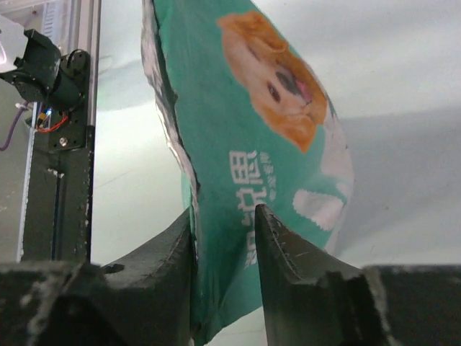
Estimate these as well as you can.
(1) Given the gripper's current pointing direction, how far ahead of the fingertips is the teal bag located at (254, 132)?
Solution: 49 millimetres.
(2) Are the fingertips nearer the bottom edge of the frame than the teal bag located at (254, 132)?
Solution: Yes.
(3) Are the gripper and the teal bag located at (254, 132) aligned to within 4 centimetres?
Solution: Yes.
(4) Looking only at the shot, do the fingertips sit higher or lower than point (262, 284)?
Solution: Higher.
